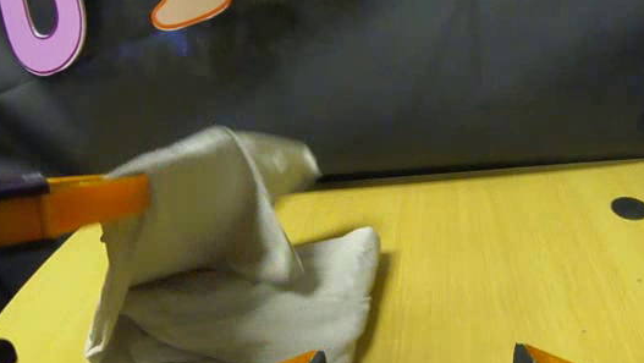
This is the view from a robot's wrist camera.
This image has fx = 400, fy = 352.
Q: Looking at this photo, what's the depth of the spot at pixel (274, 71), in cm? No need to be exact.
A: 56 cm
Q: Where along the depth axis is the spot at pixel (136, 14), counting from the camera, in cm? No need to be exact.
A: 53 cm
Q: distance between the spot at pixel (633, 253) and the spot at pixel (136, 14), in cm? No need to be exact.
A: 79 cm
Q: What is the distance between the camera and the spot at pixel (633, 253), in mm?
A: 332 mm
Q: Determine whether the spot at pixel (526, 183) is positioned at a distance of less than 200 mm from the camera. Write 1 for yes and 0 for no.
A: 0
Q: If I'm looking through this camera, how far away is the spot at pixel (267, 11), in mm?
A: 511 mm
